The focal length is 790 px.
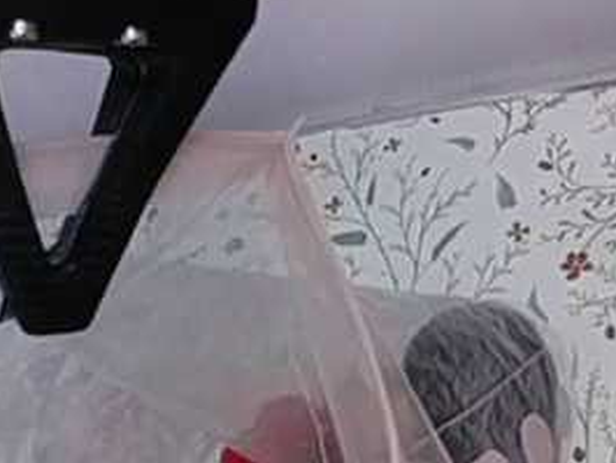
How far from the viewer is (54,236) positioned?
0.519ft

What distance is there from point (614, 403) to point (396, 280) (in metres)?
0.163

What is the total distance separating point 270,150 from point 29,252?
62mm

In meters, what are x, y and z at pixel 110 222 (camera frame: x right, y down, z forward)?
(-0.040, -0.002, 0.156)

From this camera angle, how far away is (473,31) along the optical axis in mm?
583

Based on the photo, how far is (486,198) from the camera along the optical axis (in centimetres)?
50.0

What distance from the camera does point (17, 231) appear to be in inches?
5.76

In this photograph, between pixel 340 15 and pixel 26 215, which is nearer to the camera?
pixel 26 215

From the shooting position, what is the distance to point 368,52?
0.617m

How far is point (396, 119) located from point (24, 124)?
38.0 cm

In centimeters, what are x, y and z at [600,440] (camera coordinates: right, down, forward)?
(14.8, 10.2, 36.9)

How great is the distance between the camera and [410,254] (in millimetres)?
501

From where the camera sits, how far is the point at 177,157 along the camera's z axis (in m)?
0.174

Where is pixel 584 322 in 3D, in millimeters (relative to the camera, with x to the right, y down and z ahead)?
(152, 48, 415)

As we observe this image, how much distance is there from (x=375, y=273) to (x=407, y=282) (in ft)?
0.083

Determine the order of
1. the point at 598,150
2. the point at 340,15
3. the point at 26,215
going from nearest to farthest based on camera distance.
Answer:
the point at 26,215, the point at 598,150, the point at 340,15

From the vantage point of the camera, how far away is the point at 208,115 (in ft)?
2.262

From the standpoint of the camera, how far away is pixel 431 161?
21.35 inches

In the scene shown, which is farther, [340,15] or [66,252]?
[340,15]

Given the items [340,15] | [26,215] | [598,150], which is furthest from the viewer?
[340,15]

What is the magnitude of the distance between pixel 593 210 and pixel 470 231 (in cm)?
7.9

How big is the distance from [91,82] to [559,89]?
0.402 m
